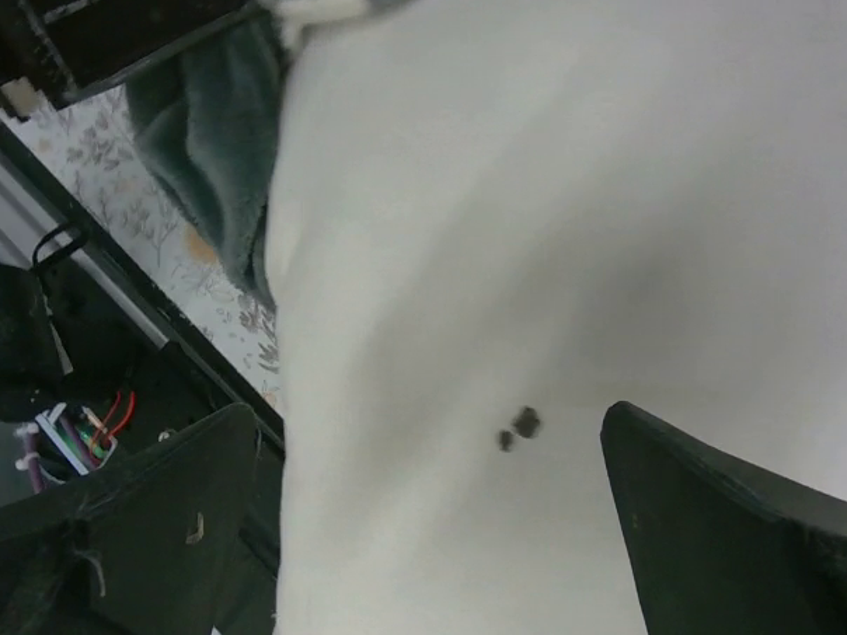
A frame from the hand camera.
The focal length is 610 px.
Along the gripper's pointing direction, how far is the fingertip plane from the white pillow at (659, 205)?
2.7 inches.
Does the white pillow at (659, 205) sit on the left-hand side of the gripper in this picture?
No.
